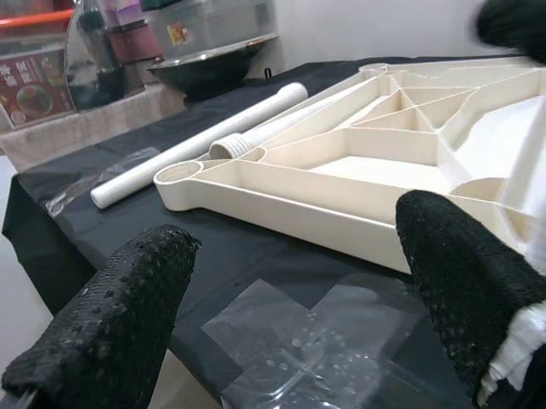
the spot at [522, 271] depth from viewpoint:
6.0cm
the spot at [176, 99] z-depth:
117.1cm
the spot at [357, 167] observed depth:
34.6cm
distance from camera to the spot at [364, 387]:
17.4cm
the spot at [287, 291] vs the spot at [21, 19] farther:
the spot at [21, 19]
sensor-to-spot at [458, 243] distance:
7.1cm
